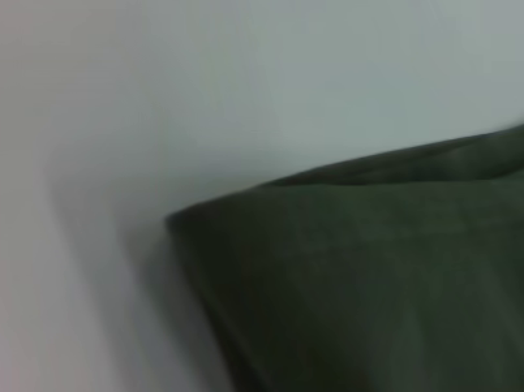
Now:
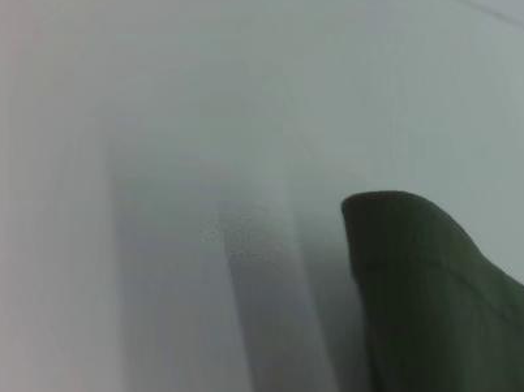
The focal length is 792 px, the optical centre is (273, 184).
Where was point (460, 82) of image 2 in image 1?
out of view
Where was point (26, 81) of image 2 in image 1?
out of view
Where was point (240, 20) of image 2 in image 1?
out of view
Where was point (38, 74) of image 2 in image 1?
out of view
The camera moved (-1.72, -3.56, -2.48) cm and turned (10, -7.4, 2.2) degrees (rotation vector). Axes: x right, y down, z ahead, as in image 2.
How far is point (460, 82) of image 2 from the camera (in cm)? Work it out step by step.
Match in image 1: out of view, so can't triangulate
Depth ≈ 36.5 cm
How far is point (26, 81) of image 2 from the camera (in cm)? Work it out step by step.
Match in image 1: out of view, so can't triangulate
Depth ≈ 21.7 cm
